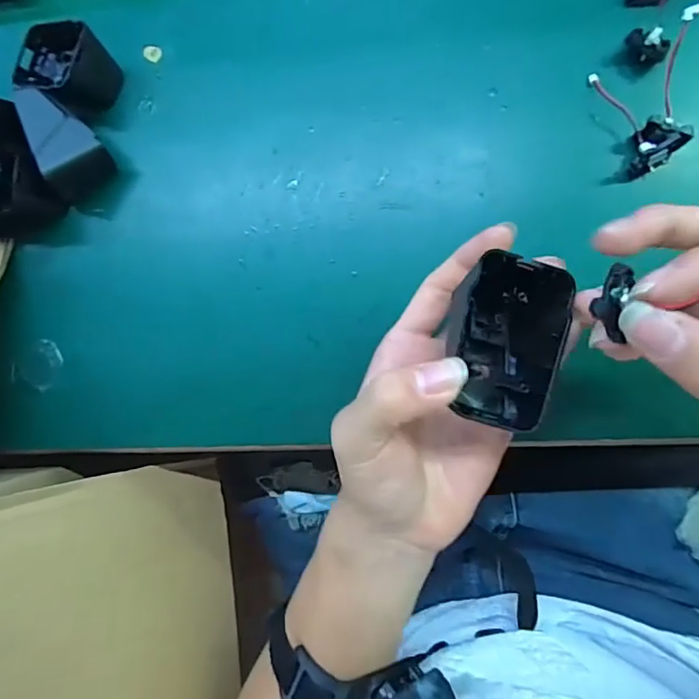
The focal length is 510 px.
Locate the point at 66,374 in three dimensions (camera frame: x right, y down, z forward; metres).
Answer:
(-0.186, 0.016, 0.321)

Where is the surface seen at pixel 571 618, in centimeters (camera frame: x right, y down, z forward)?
(14.1, 17.2, 37.0)

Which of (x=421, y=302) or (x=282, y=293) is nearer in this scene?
(x=421, y=302)

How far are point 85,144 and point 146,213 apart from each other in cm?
5.4

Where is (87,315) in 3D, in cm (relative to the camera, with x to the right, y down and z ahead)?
(-17.3, -2.3, 32.0)

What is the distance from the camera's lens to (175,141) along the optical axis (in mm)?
316

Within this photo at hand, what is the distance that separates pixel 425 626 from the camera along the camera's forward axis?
0.386 meters

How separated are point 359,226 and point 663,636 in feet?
1.096

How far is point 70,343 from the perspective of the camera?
321mm

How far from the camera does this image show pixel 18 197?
10.86 inches

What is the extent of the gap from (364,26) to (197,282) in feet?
0.653

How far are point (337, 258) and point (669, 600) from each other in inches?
13.00

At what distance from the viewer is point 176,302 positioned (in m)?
0.323

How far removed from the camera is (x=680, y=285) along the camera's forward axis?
0.586 ft

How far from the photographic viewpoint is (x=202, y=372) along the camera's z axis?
329 millimetres

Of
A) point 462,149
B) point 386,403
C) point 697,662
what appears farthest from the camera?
point 697,662

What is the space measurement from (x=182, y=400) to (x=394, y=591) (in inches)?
6.64

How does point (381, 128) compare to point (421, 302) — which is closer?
point (421, 302)

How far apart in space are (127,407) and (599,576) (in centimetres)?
35.1

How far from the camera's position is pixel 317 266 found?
12.23 inches

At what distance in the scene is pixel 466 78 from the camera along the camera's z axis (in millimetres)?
305

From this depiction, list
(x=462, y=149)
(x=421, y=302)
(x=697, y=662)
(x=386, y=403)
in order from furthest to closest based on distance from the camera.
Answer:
(x=697, y=662) > (x=462, y=149) > (x=421, y=302) > (x=386, y=403)

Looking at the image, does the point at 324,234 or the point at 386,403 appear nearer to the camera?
the point at 386,403
